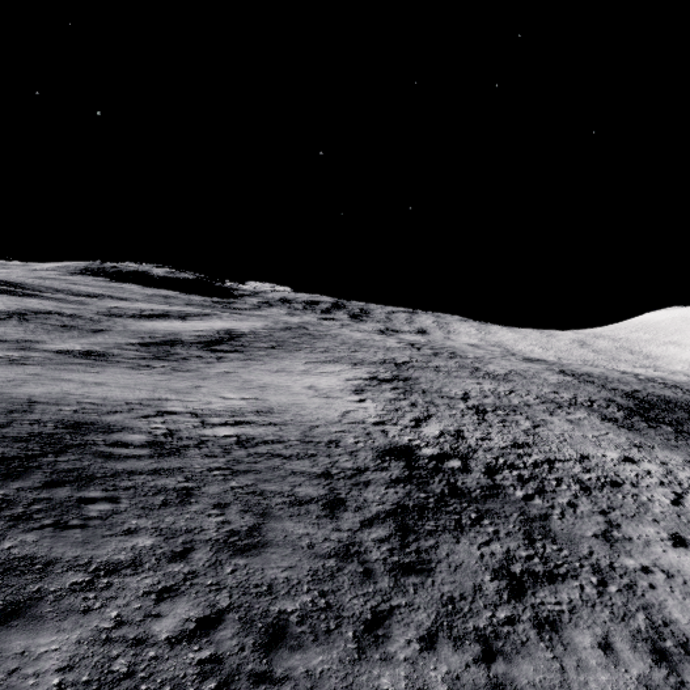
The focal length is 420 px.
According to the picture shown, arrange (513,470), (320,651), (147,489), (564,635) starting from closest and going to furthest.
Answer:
(320,651)
(564,635)
(147,489)
(513,470)

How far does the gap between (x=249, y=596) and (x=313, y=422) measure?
13.2 m

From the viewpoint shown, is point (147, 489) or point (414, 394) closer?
point (147, 489)

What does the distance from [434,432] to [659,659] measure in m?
14.1

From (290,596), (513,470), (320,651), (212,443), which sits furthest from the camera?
(513,470)

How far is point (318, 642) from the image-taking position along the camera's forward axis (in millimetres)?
7441

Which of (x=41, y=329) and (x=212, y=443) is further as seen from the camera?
(x=41, y=329)

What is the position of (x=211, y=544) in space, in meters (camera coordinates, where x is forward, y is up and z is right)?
(9.36, -4.50, -3.03)

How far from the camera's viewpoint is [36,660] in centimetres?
567

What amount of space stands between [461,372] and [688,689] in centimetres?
3854

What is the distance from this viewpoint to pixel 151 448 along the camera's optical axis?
44.8 feet

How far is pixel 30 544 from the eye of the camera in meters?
7.80

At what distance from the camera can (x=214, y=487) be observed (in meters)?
12.0

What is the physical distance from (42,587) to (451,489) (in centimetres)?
1297

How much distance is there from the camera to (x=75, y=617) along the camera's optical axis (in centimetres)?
652

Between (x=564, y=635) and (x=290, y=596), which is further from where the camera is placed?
(x=564, y=635)

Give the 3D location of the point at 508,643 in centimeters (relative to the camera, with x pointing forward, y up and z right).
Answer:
(871, -600, 326)

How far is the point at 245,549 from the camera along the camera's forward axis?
31.1ft

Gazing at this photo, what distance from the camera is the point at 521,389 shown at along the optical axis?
41.9 m

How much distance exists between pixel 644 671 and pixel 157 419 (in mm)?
16028

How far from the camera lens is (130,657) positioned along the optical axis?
20.0 ft

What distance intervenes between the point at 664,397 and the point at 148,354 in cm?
5540

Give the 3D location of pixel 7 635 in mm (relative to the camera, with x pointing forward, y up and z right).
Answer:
(5882, -4217, -4894)
